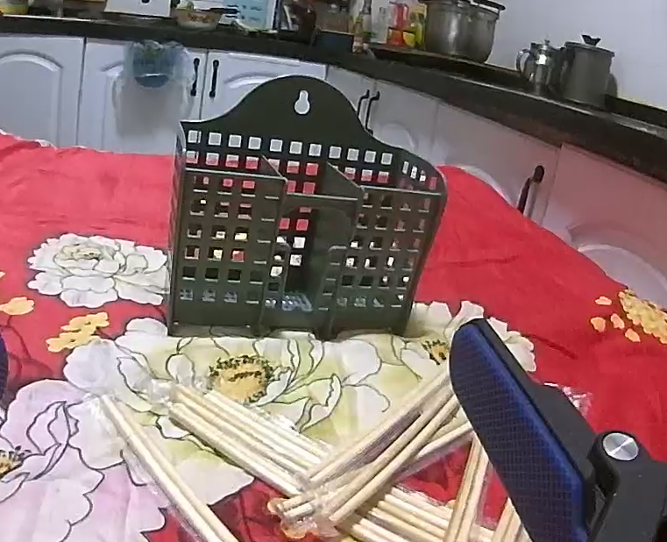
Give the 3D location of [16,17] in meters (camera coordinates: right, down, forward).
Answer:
(-1.011, -0.811, 1.386)

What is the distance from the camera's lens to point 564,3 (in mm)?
1367

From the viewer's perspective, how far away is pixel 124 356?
288 mm

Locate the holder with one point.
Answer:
[301,224]

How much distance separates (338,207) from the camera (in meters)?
0.334

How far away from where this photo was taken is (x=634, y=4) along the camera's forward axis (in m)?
1.102

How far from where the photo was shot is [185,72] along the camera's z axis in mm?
1618

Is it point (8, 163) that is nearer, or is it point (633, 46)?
point (8, 163)

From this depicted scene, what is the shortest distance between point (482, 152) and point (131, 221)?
0.637 m

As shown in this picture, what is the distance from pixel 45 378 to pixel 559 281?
45.9 centimetres

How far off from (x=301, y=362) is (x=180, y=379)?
0.239 feet

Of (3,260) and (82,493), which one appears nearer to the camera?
(82,493)

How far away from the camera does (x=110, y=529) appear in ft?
0.603

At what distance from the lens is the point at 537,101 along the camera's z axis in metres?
0.710

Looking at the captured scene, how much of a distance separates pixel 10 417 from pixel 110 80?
161.1cm

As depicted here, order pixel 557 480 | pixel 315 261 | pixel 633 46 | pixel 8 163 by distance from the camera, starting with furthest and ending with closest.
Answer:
pixel 633 46 → pixel 8 163 → pixel 315 261 → pixel 557 480

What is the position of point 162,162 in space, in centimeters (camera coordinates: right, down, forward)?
(-21.7, -13.7, 65.5)

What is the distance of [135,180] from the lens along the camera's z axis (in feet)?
1.855
